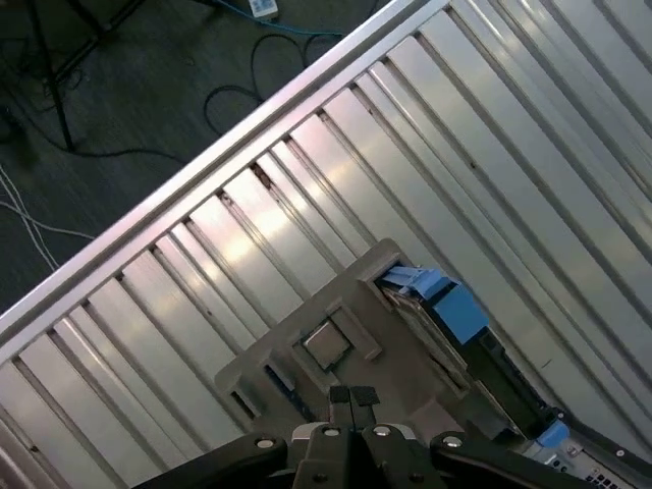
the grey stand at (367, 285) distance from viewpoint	346mm.
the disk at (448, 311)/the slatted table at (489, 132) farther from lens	The slatted table.
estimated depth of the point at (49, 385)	365mm.
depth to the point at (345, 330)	358mm.
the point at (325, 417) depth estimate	359mm.
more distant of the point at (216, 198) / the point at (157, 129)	The point at (157, 129).
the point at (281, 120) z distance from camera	377mm.
